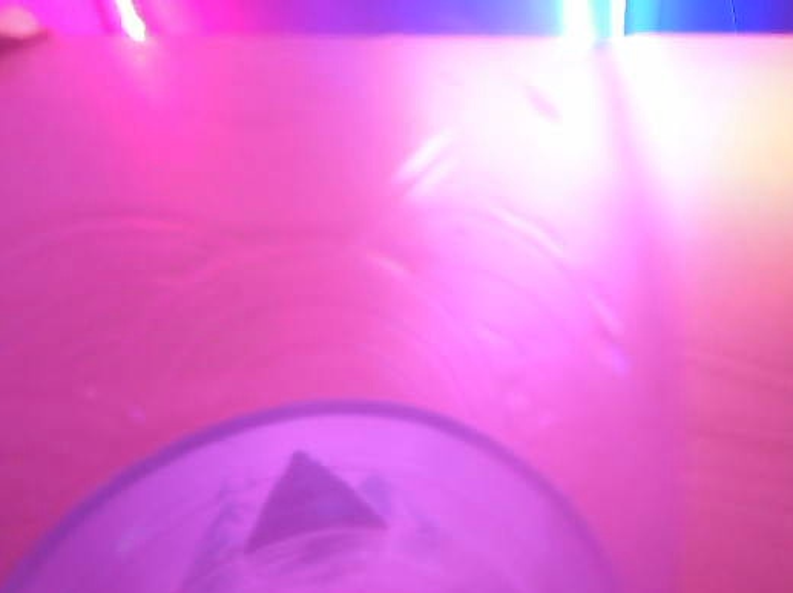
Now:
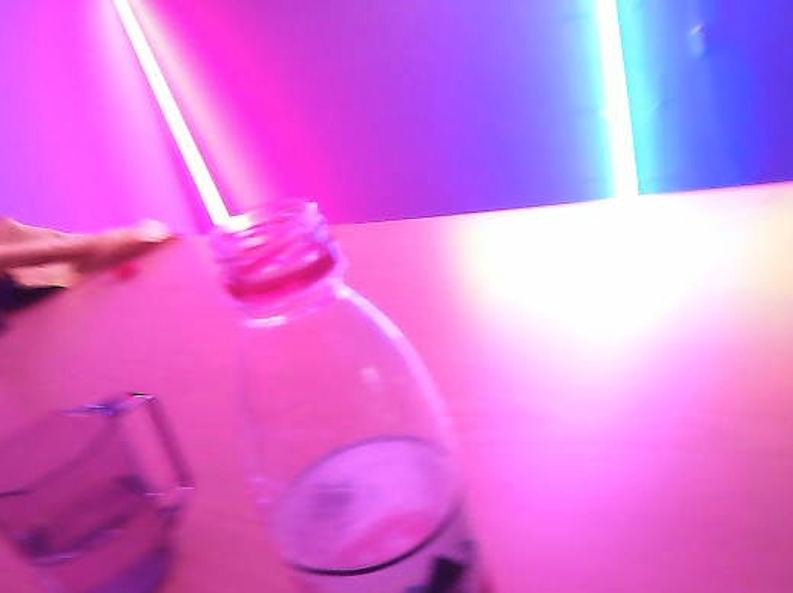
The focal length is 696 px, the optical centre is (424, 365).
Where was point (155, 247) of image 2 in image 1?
[20, 51]
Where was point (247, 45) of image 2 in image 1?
out of view
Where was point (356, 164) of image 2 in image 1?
out of view
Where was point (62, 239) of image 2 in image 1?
out of view
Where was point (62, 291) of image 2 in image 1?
out of view
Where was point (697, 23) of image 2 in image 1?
out of view
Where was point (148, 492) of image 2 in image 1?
out of view
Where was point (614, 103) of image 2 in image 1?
out of view
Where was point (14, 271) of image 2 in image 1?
out of view
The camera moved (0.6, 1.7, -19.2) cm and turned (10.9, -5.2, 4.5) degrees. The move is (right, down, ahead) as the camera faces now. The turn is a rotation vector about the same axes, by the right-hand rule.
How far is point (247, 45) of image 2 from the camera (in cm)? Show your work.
Match in image 1: out of view, so can't triangulate
Depth by eye ≈ 217.3 cm
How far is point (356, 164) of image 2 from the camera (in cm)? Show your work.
Match in image 1: out of view, so can't triangulate
Depth by eye ≈ 224.7 cm
